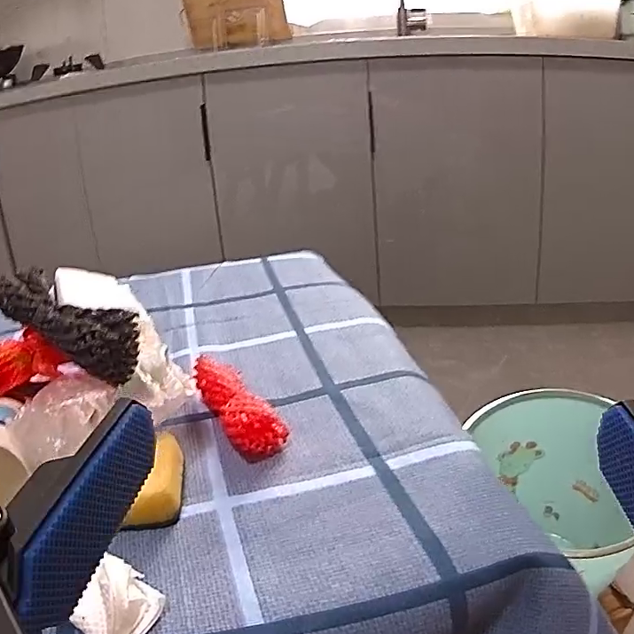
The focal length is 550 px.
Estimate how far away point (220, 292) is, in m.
0.62
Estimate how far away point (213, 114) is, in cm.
133.9
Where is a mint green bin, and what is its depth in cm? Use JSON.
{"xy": [551, 473], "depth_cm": 59.1}
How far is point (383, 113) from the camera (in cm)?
130.2
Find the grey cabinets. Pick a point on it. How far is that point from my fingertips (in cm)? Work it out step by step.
Where the fingertips would meet: at (379, 403), depth: about 12.9 cm
Grey cabinets: at (463, 176), depth: about 133.7 cm
Forward = object depth - fingertip depth = 133.7 - 12.9 = 120.8 cm
Right of the fingertips: about 21.7 cm
Down from the fingertips: about -22.5 cm
Total distance = sqrt(forward^2 + right^2 + down^2) = sqrt(120.8^2 + 21.7^2 + (-22.5)^2) = 124.8 cm
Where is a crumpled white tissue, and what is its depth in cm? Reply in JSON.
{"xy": [117, 597], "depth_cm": 21.1}
